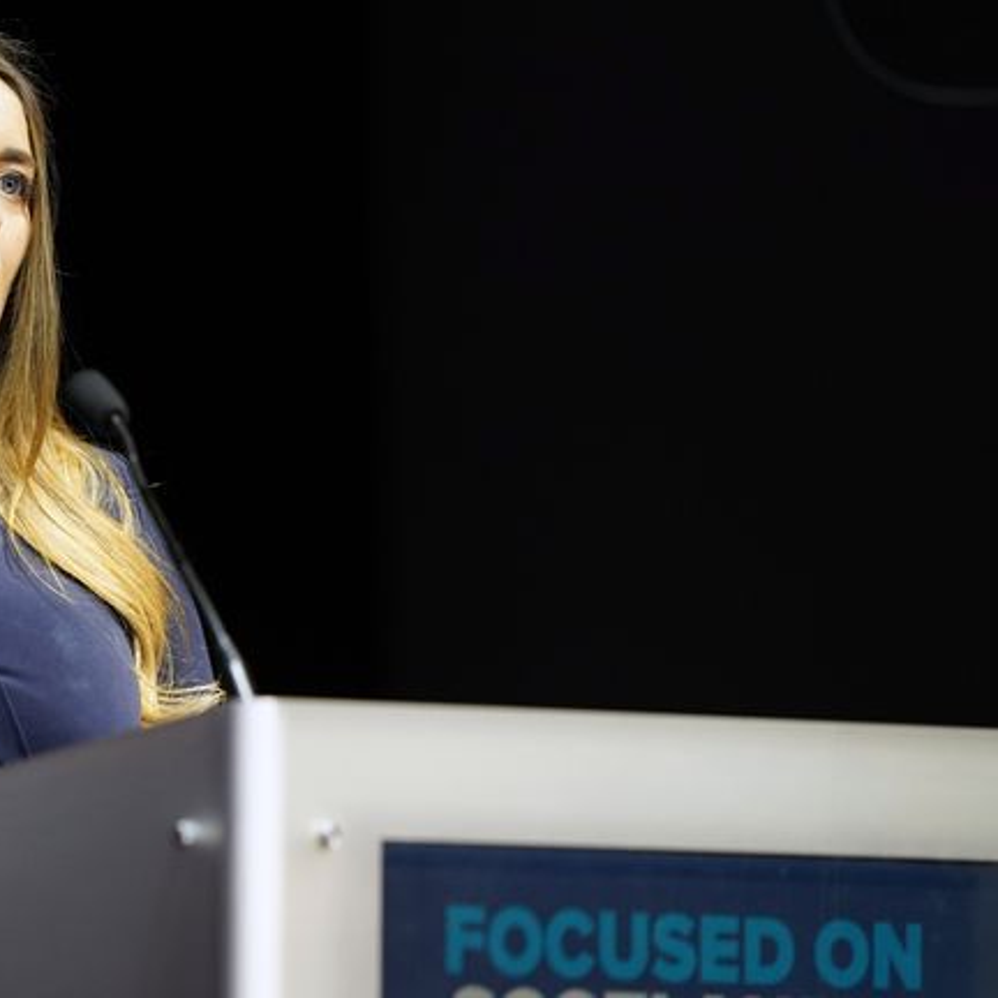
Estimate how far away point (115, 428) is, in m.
5.254
